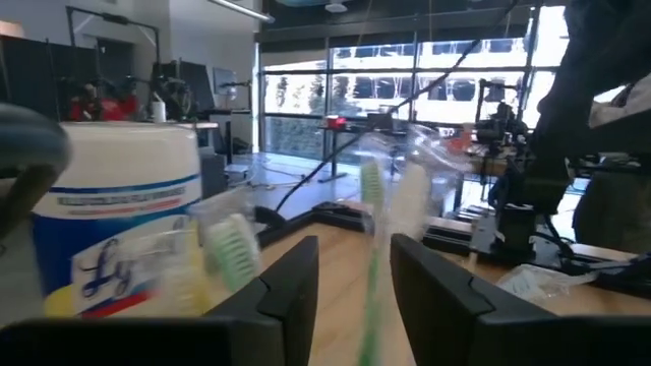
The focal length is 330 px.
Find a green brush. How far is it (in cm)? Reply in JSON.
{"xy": [231, 245], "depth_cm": 12.4}
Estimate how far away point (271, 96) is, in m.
5.399
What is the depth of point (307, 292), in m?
0.079
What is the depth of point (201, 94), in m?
3.914
